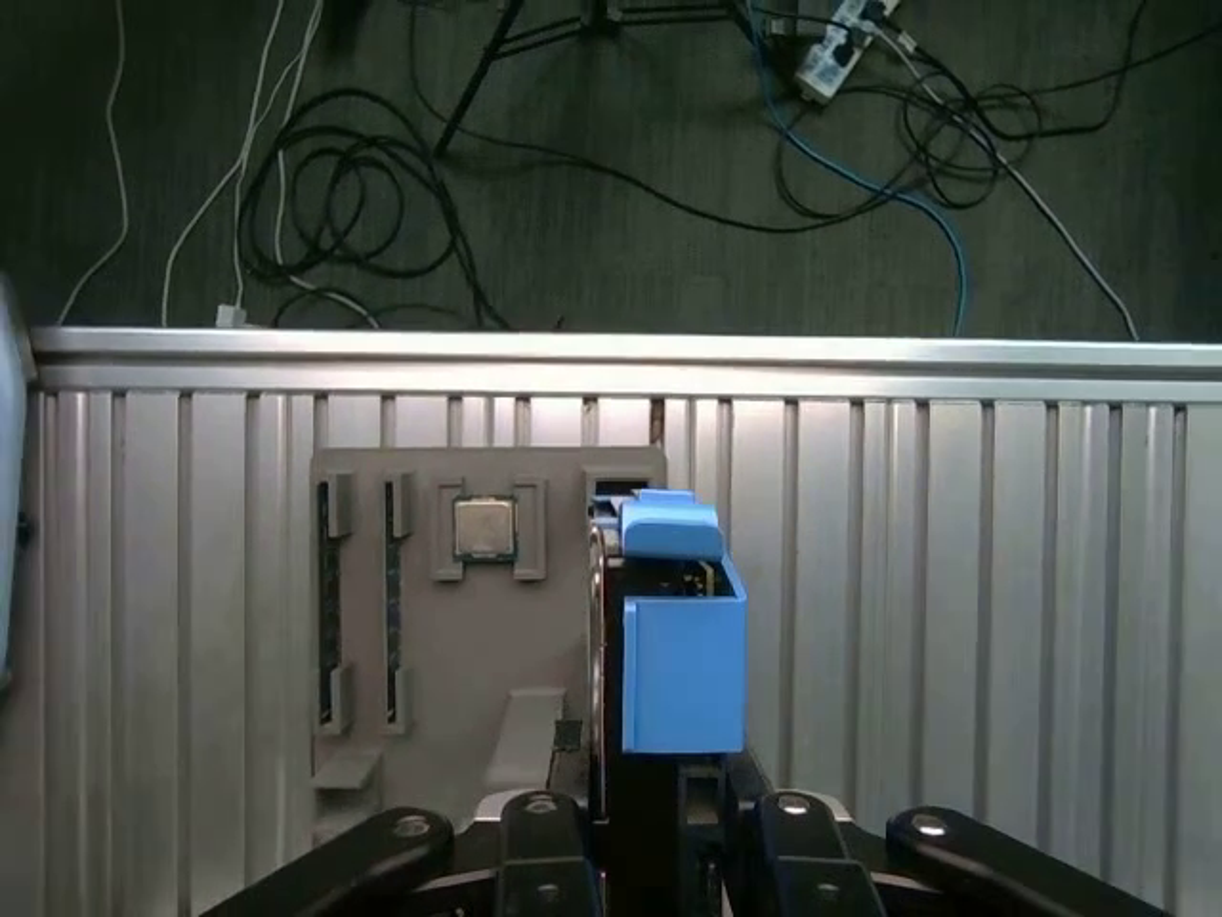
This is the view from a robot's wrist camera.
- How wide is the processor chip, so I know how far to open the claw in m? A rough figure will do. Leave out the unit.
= 0.03
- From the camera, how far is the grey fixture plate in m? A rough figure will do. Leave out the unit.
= 0.44
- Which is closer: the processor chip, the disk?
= disk
